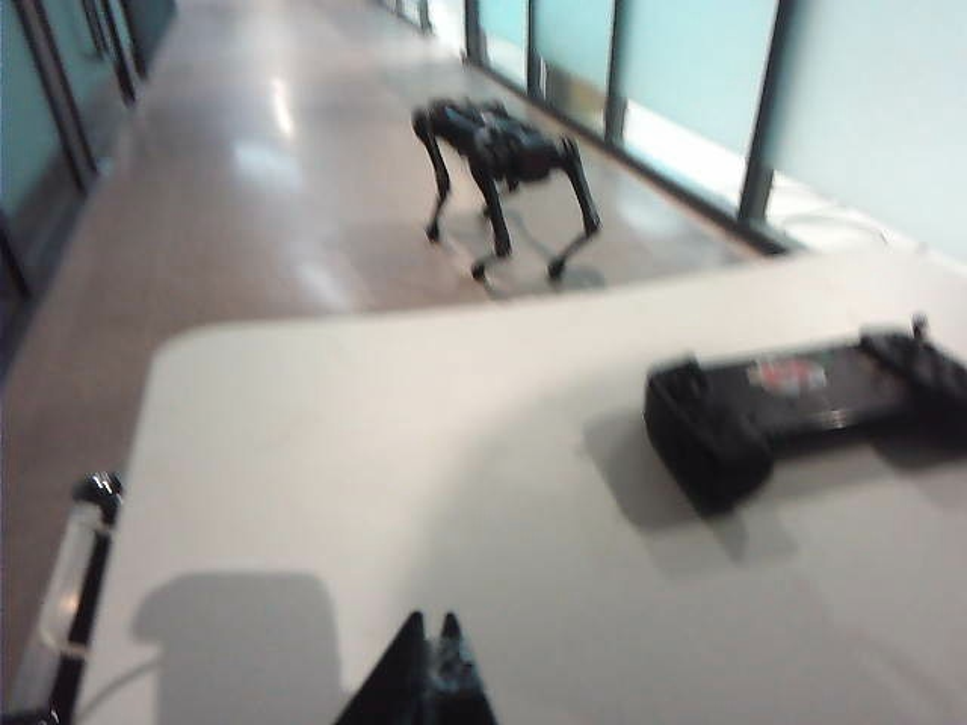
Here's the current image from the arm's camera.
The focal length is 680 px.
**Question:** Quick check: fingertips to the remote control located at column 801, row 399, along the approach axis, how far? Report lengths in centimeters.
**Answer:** Roughly 31.2 cm.

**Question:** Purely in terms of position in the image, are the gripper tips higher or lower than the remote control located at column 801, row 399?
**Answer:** Lower.

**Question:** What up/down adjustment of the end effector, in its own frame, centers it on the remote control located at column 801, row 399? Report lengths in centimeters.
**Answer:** Down 15.4 cm.

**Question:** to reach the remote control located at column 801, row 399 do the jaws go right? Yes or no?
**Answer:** Yes.

